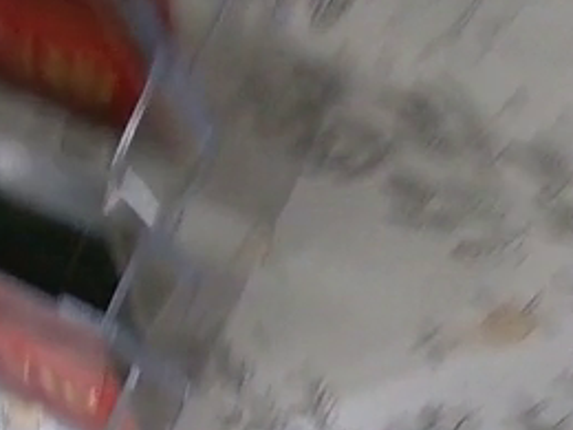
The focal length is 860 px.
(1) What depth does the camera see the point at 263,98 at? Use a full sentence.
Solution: The point at 263,98 sits 23 centimeters from the camera.
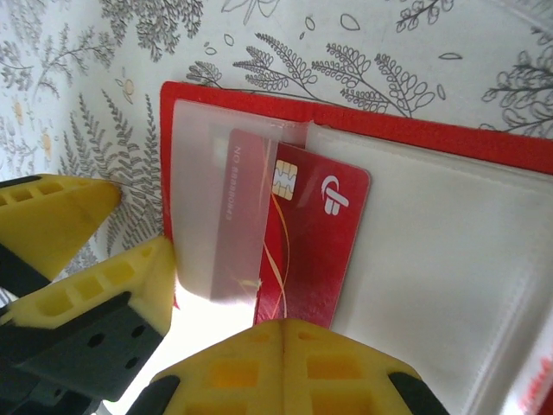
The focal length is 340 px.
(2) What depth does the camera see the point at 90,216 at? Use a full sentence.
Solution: The point at 90,216 sits 18 centimeters from the camera.
